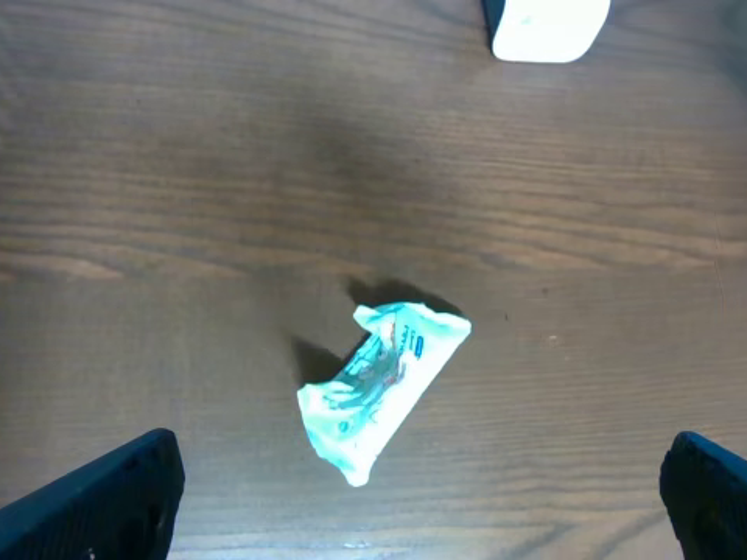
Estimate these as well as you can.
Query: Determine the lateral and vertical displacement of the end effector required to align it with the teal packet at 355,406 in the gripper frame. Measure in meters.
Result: Left by 0.038 metres and down by 0.125 metres.
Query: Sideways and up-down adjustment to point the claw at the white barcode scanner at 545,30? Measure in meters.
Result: Right by 0.100 metres and up by 0.075 metres.
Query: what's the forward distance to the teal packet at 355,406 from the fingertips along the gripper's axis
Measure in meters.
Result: 0.163 metres.
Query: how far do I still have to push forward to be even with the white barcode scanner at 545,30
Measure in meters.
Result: 0.381 metres.
